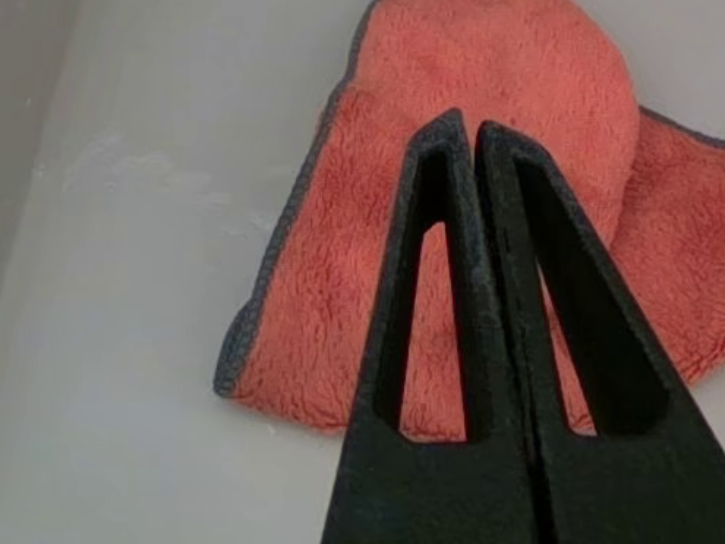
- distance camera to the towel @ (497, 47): 29.0 cm.
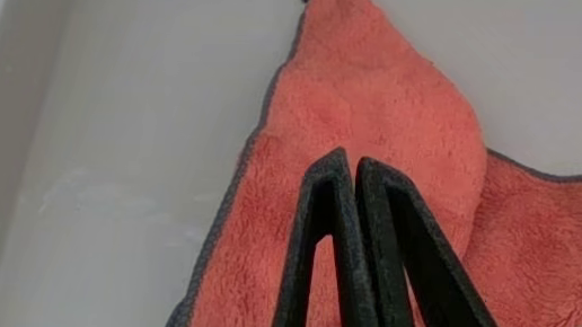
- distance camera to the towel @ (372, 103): 29.9 cm.
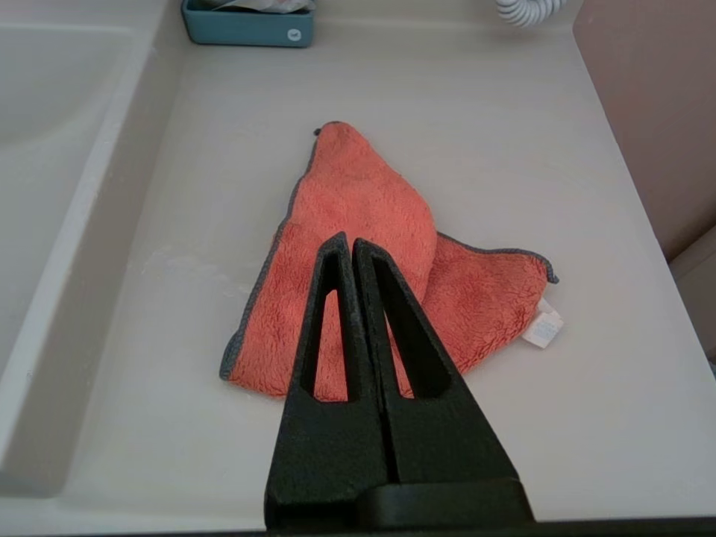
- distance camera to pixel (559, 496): 26.3 cm.
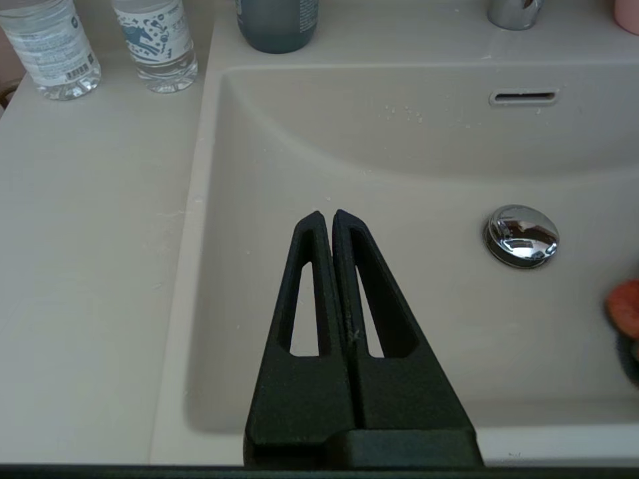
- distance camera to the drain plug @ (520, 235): 44.0 cm.
